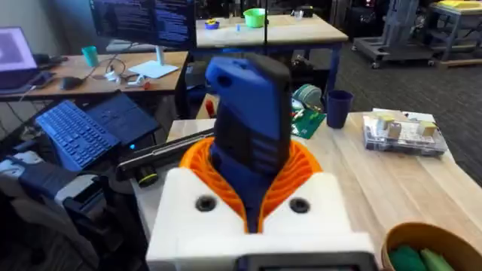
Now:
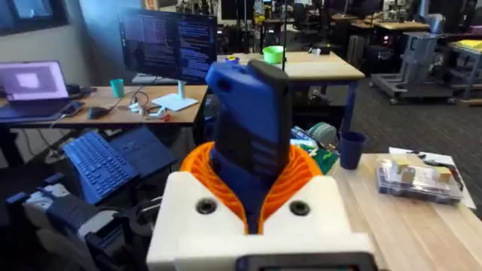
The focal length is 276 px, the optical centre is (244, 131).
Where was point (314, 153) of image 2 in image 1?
[301, 114]
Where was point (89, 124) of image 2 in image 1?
[62, 95]
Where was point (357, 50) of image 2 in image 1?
[339, 13]
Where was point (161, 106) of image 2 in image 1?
[139, 74]
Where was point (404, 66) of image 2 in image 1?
[386, 29]
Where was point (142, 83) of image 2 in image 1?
[117, 51]
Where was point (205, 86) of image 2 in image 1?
[185, 54]
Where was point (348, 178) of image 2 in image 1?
[335, 136]
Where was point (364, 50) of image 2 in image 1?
[347, 13]
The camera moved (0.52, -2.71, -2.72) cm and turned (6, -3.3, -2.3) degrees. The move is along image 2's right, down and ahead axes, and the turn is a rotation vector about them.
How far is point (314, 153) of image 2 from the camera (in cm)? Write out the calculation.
In image 1: (301, 114)
Lens distortion: small
Without the rotation = (301, 114) rotated by (-6, 3.3, 2.3) degrees = (318, 146)
Shift in y = 146 - 153 = -7 px, too small to triangulate
Depth: about 94.1 cm
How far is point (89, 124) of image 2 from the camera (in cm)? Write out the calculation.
In image 1: (62, 95)
Lens distortion: small
Without the rotation = (62, 95) rotated by (-6, 3.3, 2.3) degrees = (86, 118)
Shift in y = 118 - 124 = -6 px, too small to triangulate
Depth: about 142.3 cm
